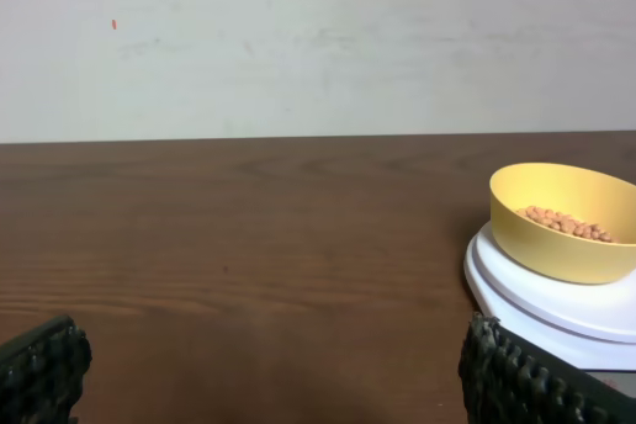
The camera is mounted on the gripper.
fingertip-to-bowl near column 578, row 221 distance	13.7 inches.
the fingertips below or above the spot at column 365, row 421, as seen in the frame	Above.
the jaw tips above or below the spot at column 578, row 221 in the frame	Below.
